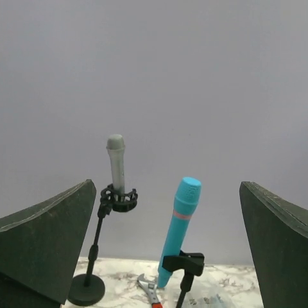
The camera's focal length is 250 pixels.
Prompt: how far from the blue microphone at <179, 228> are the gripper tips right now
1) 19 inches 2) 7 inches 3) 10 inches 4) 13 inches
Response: 4)

